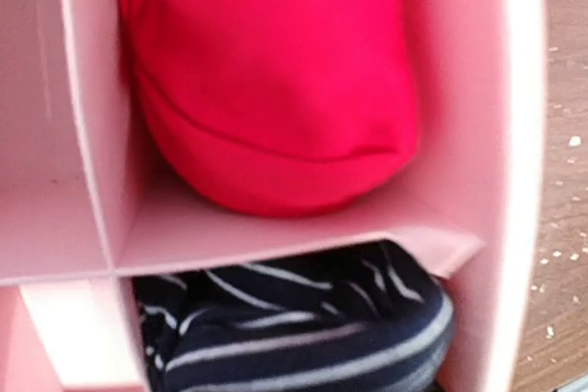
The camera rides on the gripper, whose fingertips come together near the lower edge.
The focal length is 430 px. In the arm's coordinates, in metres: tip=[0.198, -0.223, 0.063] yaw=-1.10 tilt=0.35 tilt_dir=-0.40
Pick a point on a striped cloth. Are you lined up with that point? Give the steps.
Striped cloth: at (313, 351)
Spot straight below the gripper: (324, 385)
Gap right in the picture ≈ -0.007 m
Gap up in the picture ≈ 0.025 m
Picture right, in the arm's axes = (cos(yaw), sin(yaw)) = (cos(-1.10), sin(-1.10)) = (0.454, -0.891)
Picture up, in the arm's axes = (-sin(yaw), cos(yaw)) = (0.891, 0.454)
Move = gap right · picture right + gap up · picture up = -0.007 · (0.454, -0.891) + 0.025 · (0.891, 0.454) = (0.019, 0.018) m
Goal = tip + move = (0.198, -0.223) + (0.019, 0.018) = (0.217, -0.205) m
Distance to move = √(0.019² + 0.018²) = 0.026 m
Lined up (within 0.02 m)? 0.026 ≥ 0.02, so no
